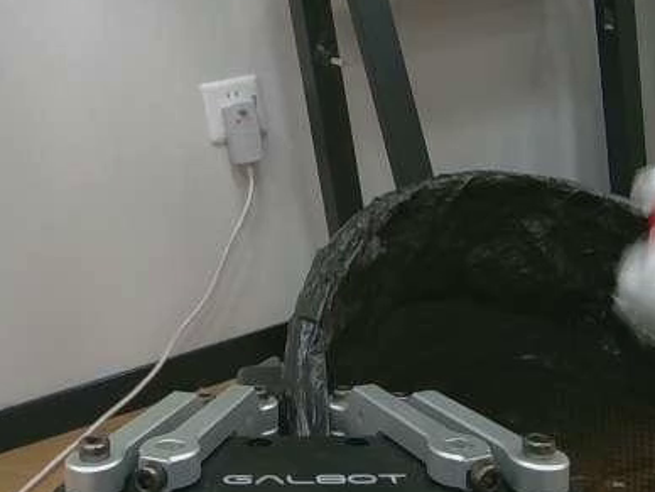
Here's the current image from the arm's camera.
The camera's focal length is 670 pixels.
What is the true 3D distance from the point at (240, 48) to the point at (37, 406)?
about 22.4 inches
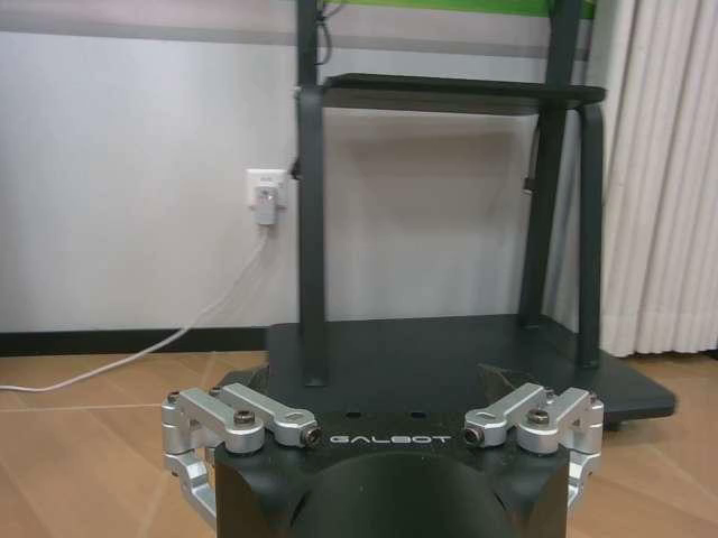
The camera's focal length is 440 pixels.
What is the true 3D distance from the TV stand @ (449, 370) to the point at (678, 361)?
about 26.1 inches
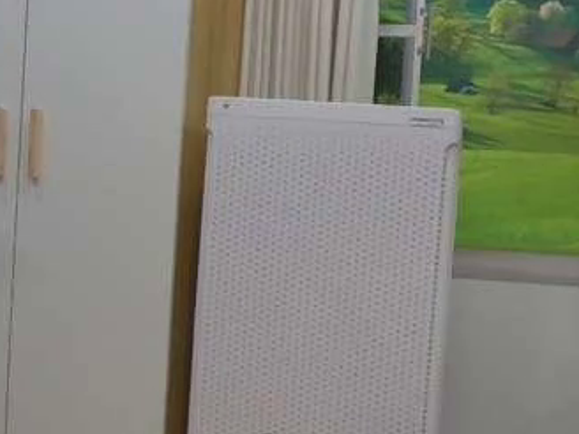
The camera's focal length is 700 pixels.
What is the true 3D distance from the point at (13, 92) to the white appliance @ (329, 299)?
about 34.3 inches
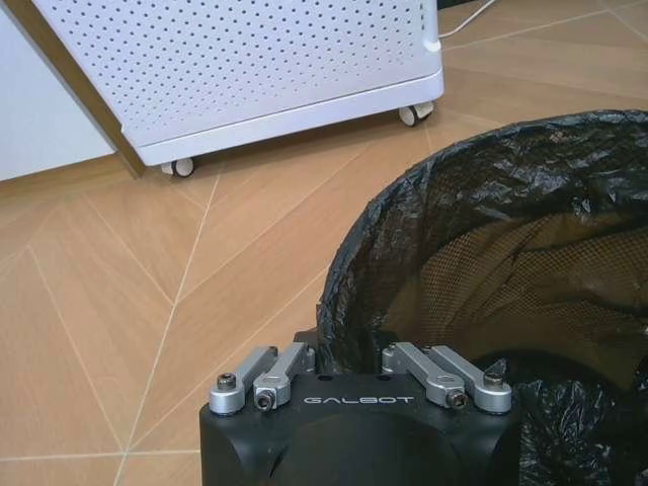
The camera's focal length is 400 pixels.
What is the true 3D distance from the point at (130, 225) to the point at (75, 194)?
about 9.2 inches
